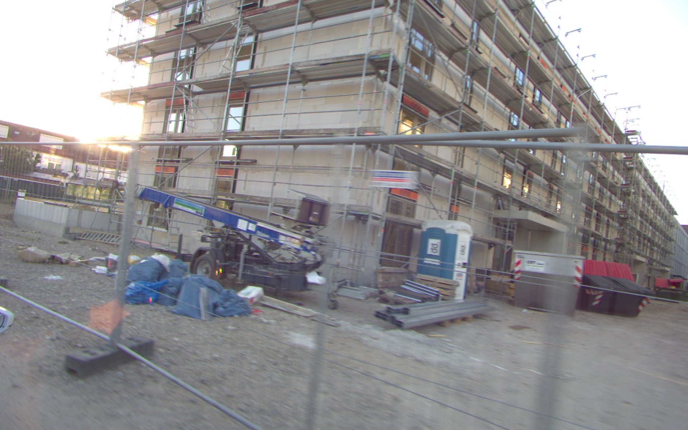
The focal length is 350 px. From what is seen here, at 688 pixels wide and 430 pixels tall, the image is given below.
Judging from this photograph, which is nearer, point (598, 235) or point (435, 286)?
point (435, 286)

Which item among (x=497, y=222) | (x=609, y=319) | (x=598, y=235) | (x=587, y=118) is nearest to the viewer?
(x=587, y=118)

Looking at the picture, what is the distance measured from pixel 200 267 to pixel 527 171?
15.9 meters

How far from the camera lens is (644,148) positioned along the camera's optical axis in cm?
148

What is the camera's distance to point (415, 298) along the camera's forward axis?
8.63m

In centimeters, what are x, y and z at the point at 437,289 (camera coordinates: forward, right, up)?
(953, 248, -168)

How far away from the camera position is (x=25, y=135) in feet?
143

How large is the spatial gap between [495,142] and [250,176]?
12.0m

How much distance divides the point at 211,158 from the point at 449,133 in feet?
45.4

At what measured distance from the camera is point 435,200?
43.0ft

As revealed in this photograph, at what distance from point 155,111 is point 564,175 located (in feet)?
77.4

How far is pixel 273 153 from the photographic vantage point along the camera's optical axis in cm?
1226

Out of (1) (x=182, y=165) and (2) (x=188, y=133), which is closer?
(2) (x=188, y=133)

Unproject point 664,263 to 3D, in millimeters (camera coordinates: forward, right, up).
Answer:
(47307, 42713, -4965)

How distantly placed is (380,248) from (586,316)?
751 centimetres

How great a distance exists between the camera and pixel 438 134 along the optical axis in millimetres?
1475

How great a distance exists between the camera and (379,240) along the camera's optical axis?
30.9ft

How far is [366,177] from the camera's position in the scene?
10605mm

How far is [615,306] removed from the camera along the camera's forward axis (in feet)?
42.0

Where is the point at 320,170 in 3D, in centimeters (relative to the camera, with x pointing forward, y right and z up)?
(1119, -78, 164)

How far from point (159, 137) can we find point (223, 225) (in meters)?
7.52

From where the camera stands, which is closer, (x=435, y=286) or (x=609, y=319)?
(x=435, y=286)

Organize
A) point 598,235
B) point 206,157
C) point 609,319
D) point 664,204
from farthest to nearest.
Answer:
point 664,204, point 598,235, point 206,157, point 609,319
